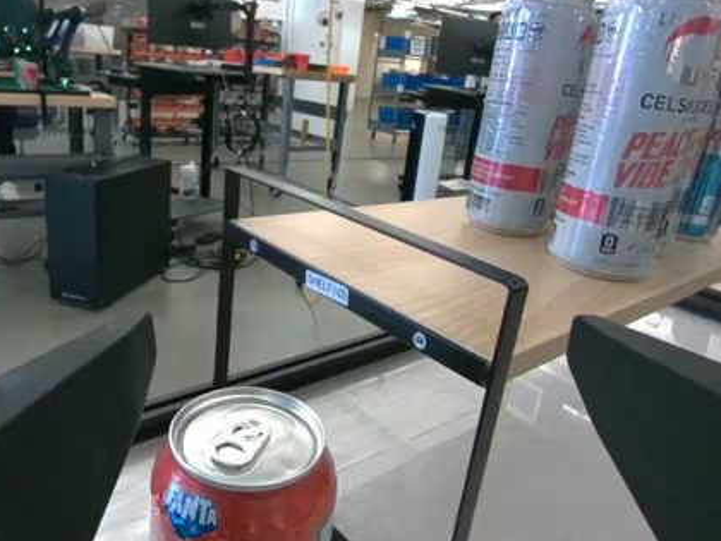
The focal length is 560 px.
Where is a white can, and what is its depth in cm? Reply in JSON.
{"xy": [661, 26], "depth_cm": 29.5}
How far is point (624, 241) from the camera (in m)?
0.323
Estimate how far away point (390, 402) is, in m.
0.446
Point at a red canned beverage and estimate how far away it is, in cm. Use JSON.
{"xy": [242, 492], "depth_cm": 16.9}
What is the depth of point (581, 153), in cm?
32.5
